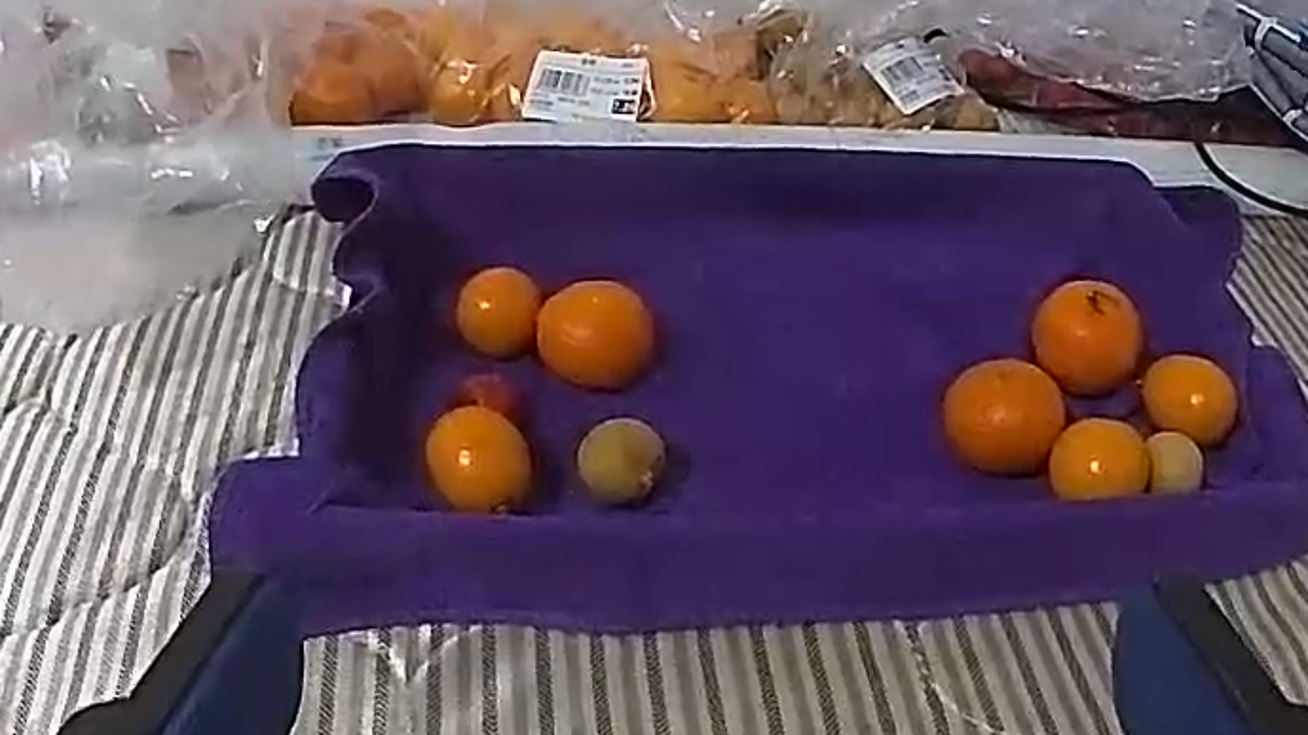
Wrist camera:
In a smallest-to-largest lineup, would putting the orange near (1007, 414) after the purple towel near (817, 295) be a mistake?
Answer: yes
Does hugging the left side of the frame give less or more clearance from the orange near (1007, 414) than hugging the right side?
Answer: more
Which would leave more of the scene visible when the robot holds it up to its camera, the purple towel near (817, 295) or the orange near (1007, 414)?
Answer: the orange
